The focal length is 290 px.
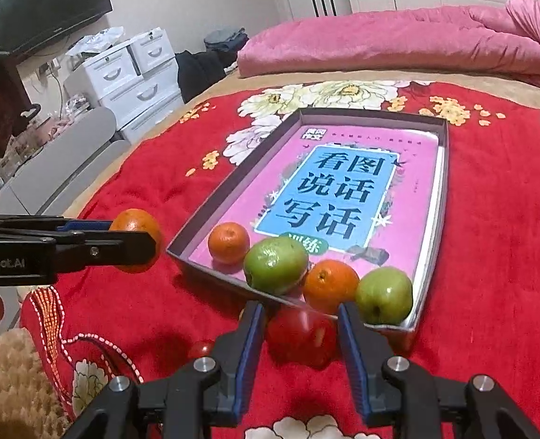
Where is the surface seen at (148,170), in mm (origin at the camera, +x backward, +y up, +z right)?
(-488, 89, -222)

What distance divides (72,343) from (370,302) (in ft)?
1.073

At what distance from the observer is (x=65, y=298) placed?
0.318 metres

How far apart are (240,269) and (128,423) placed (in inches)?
8.22

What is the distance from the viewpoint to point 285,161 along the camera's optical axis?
37.9 cm

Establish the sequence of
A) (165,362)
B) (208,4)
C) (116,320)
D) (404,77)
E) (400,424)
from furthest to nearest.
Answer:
(208,4), (404,77), (116,320), (165,362), (400,424)

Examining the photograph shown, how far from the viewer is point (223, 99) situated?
646 millimetres

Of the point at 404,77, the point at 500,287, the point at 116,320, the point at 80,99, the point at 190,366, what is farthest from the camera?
the point at 80,99

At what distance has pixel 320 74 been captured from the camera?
0.694 metres

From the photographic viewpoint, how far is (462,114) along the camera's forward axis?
34.9cm

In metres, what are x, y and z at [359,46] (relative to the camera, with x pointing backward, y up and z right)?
(-0.633, 0.459, 0.221)

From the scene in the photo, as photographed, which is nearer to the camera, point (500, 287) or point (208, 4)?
point (500, 287)

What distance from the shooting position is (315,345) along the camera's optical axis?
6.96 inches

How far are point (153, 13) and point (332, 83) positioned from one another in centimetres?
195.4

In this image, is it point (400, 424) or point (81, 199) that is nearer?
point (400, 424)

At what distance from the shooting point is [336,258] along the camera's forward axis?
0.800 feet

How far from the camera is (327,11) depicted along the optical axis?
2.642 m

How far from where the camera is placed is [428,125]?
13.22 inches

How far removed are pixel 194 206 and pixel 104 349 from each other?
0.687 ft

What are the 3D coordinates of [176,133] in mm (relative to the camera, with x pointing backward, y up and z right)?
(-584, 186, -204)

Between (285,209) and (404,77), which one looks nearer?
(285,209)

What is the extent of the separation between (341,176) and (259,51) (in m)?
0.678

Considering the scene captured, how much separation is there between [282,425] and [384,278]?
0.397 ft
